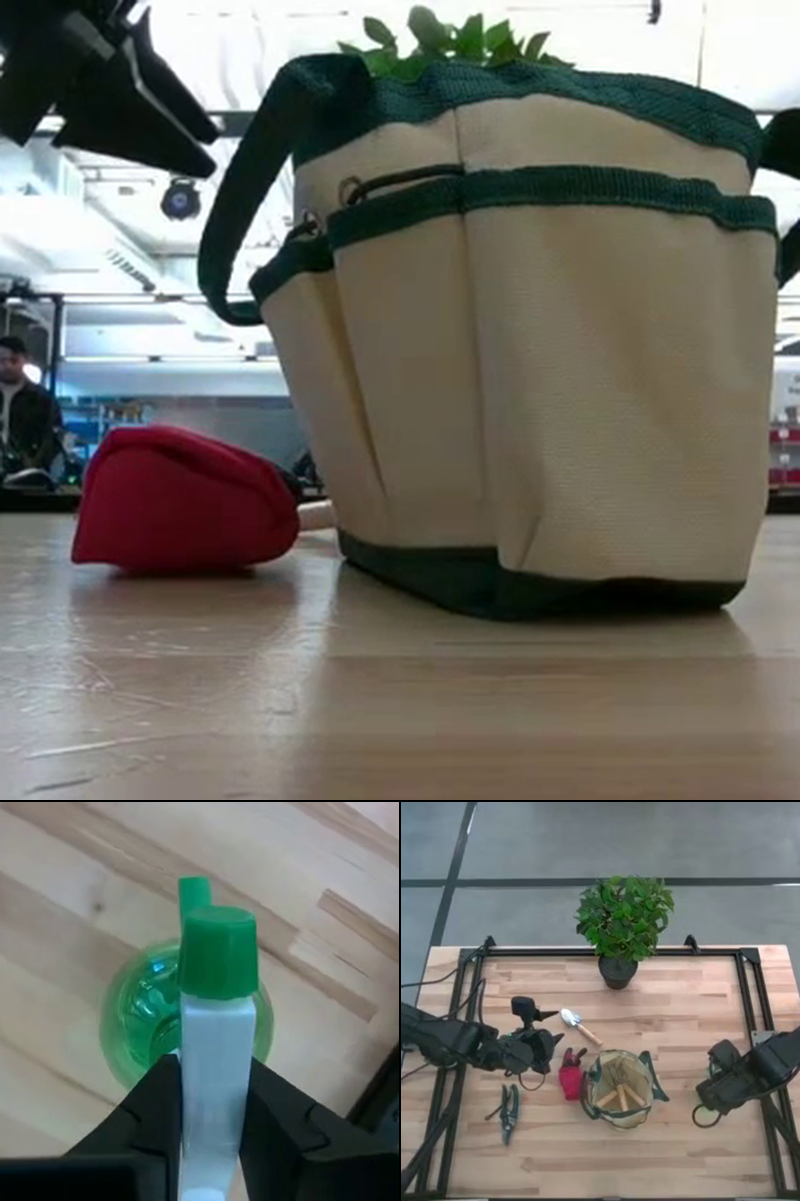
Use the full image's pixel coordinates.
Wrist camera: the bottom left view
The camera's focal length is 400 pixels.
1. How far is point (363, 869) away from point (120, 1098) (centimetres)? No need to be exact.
21
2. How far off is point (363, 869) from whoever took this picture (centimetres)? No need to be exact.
25
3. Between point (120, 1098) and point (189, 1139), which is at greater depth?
point (120, 1098)
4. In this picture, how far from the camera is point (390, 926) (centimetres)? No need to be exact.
26
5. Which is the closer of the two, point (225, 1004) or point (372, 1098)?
point (225, 1004)
